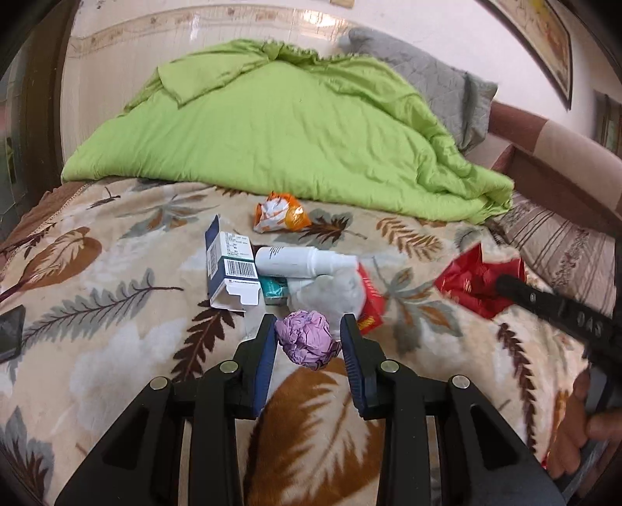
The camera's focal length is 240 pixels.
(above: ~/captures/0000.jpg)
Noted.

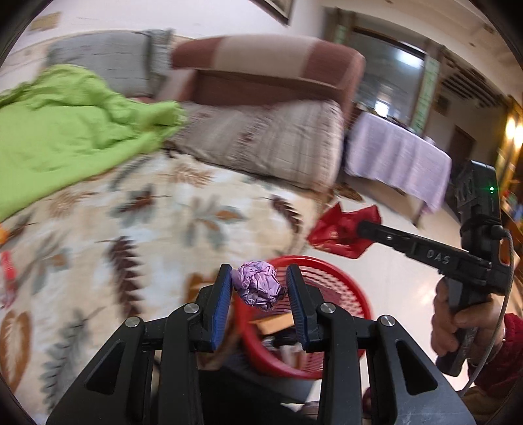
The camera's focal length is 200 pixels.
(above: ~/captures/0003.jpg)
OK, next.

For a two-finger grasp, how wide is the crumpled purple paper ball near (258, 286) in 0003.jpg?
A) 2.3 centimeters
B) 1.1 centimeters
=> A) 2.3 centimeters
